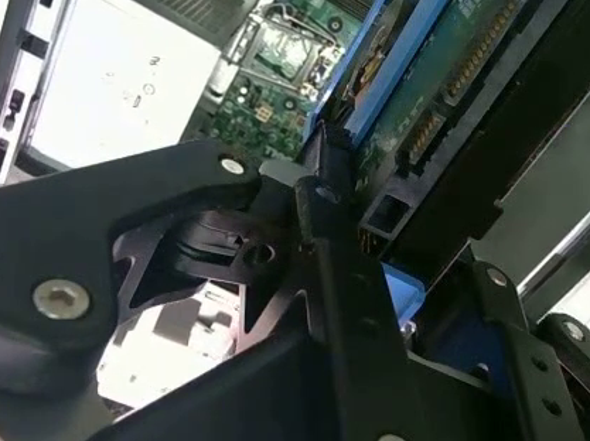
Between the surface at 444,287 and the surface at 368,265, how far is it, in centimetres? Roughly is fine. approximately 4 cm
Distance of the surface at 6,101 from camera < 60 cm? yes
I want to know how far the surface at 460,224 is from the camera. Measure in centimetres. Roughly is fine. approximately 11 cm
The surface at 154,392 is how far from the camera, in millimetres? approximately 703 mm
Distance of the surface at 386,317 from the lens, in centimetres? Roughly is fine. approximately 8 cm
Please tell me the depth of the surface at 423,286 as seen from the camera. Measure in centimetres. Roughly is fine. approximately 12 cm
